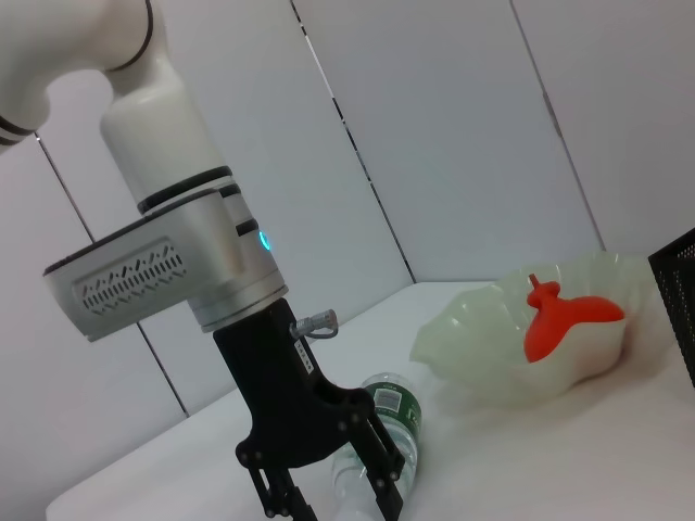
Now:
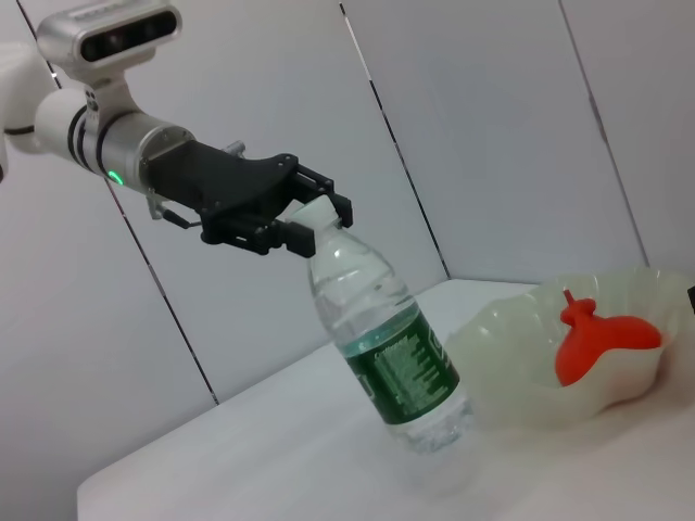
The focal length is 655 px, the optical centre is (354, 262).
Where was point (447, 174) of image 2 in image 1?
[409, 178]
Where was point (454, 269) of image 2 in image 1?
[419, 273]
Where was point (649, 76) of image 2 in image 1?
[599, 70]
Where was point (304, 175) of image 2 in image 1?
moved
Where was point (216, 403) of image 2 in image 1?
[186, 416]
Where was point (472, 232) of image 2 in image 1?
[436, 234]
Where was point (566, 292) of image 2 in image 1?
[531, 276]
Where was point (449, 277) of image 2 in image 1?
[414, 281]
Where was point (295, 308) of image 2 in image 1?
hidden
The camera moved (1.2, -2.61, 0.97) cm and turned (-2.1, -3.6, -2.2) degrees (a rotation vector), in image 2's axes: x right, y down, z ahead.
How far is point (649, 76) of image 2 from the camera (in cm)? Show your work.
In image 1: (599, 70)
Lens distortion: small
Corrected for the turn = (599, 70) rotated by (2.1, 3.6, 2.2) degrees = (658, 49)
Parallax in y = 49 - 76 = -27 px
Pixels from centre = 49 - 262 = -213 px
Depth = (focal length * move down - pixels from centre * move ahead) / parallax = (655 * (-2.61) - (-213) * 0.97) / (-27) = (-1709.55 - (-206.61)) / (-27) = -1502.94 / (-27) = 55.7 cm
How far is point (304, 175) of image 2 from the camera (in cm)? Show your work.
In image 1: it moved, so can't triangulate
Depth by eye ≈ 44.4 cm
